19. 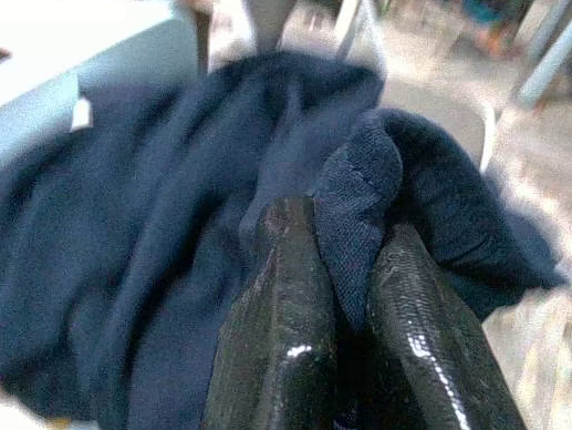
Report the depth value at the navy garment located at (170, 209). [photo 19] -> 16.1 cm
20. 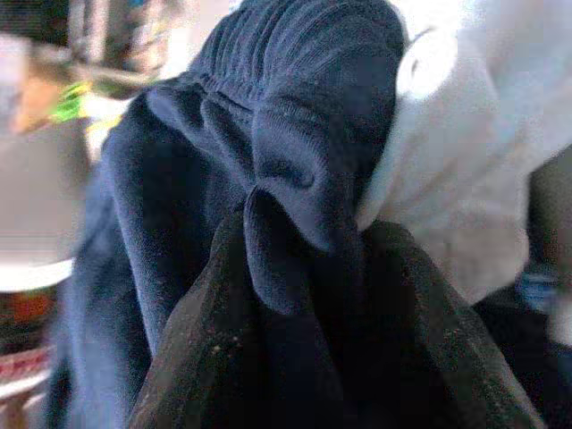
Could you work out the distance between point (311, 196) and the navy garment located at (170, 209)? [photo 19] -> 8.6 cm
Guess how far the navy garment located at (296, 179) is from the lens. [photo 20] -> 6.9 cm
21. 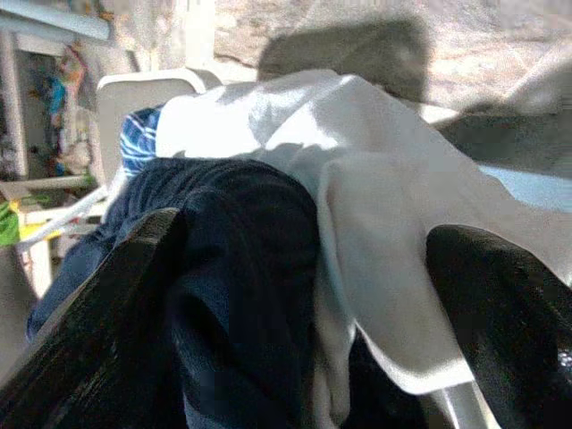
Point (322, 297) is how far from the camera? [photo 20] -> 7.0 cm
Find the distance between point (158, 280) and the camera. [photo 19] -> 15.4 cm
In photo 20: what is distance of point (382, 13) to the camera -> 9.2 cm
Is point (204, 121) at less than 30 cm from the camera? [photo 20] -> yep
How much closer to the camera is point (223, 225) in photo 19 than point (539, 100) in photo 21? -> 41.5 cm
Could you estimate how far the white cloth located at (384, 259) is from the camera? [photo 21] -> 9.4 cm
